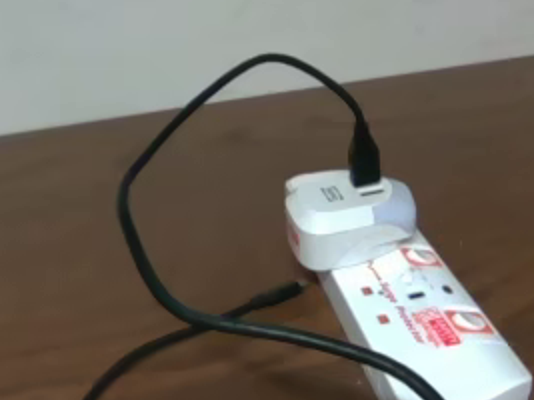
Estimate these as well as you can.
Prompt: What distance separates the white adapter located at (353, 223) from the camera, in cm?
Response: 33.7

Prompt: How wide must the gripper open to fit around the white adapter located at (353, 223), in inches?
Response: 2.6

